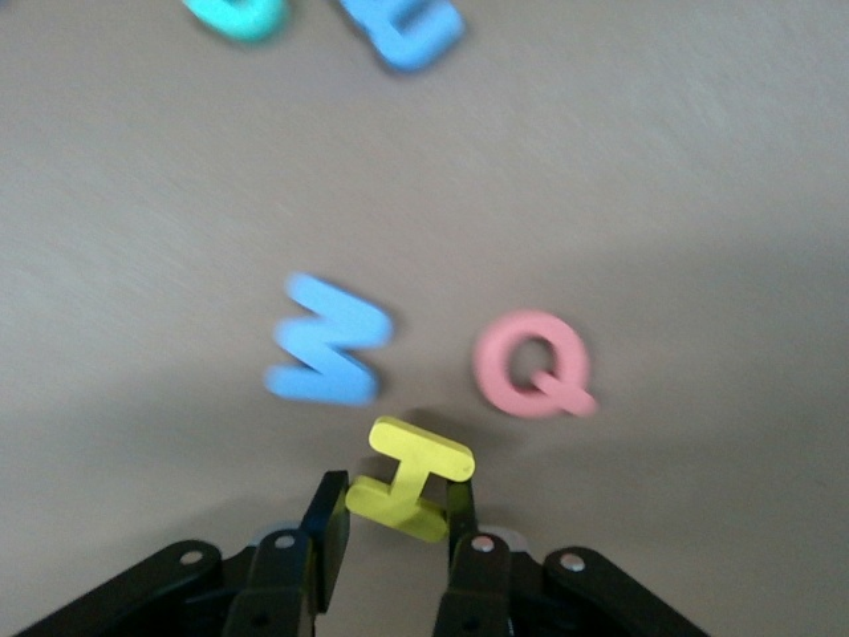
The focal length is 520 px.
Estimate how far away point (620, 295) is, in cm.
15.9
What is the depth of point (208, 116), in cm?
15.7
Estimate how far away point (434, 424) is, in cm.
16.6
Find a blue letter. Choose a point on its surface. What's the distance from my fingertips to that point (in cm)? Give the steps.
Where the fingertips would meet: at (396, 518), depth ≈ 16.4 cm
Blue letter: at (349, 324), depth ≈ 15.6 cm
Ahead = object depth - fingertip depth = 15.6 - 16.4 = -0.8 cm
Right of the fingertips ≈ -1.4 cm
Down from the fingertips ≈ -6.2 cm
Total distance = sqrt(ahead^2 + right^2 + down^2) = sqrt((-0.8)^2 + (-1.4)^2 + (-6.2)^2) = 6.4 cm
